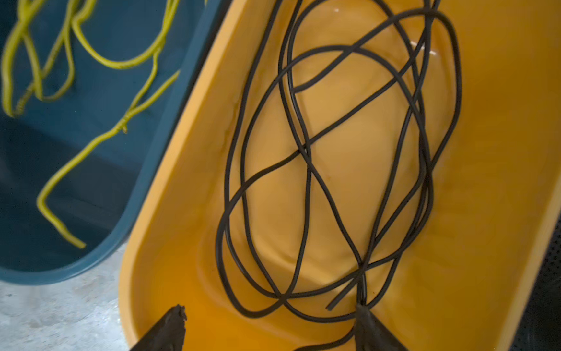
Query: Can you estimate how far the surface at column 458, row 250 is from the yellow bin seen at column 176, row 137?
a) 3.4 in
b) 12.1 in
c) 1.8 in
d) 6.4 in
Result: d
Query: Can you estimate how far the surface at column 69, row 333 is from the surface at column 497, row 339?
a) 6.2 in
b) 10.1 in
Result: b
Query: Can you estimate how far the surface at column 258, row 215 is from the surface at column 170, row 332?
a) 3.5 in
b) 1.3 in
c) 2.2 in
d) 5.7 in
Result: a
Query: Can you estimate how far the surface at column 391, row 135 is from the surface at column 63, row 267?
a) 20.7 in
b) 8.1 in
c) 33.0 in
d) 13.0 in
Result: b
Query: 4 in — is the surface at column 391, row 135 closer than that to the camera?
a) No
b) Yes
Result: a
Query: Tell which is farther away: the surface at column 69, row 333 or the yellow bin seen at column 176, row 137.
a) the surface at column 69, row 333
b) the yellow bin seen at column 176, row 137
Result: a
